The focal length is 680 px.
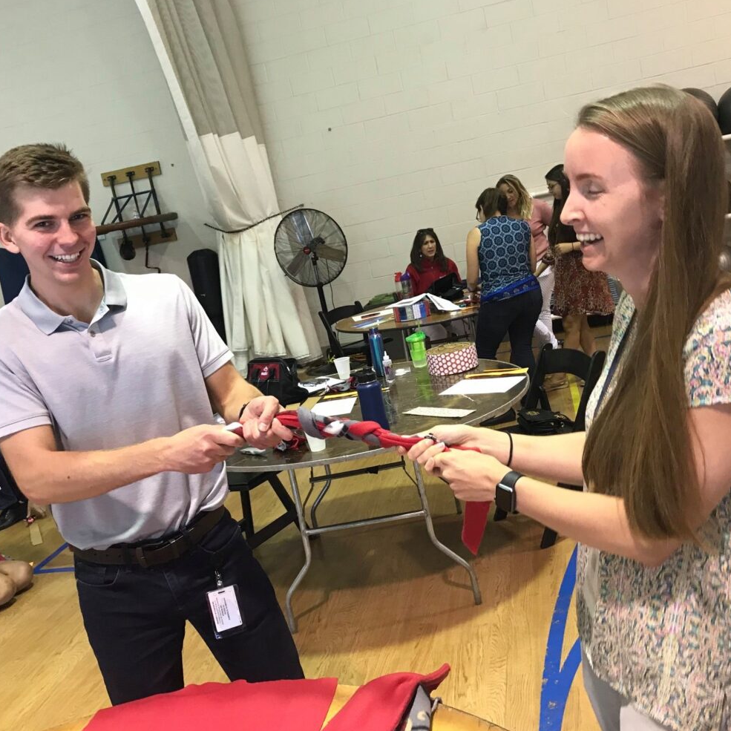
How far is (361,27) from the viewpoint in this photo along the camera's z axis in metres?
6.76

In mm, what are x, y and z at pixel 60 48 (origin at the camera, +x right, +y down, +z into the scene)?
(-3186, -3309, 7096)

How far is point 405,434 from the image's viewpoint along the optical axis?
2587 mm

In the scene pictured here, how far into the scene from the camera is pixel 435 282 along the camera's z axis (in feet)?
19.2

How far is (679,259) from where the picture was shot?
1041mm

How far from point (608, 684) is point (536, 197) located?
19.9ft

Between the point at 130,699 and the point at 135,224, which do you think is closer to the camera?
the point at 130,699

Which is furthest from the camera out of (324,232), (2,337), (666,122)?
(324,232)

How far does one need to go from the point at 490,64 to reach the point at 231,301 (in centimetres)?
348

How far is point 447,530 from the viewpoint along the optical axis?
3672 millimetres

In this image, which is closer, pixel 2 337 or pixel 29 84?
pixel 2 337

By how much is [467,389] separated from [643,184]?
78.6 inches

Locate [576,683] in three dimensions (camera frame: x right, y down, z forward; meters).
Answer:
(0.72, 1.09, 2.35)

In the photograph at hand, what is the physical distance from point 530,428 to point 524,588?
89cm

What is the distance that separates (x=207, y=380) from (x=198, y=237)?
593 centimetres

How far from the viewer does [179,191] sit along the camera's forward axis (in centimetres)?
734

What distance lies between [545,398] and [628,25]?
4292mm

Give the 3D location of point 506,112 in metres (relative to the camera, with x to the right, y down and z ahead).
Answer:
(1.40, -2.51, 6.76)

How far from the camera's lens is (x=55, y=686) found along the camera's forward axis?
9.90 feet

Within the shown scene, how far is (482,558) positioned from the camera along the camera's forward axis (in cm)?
332

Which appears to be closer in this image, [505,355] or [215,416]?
[215,416]

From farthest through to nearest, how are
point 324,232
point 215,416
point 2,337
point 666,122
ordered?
point 324,232, point 215,416, point 2,337, point 666,122

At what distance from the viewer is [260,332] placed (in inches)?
271
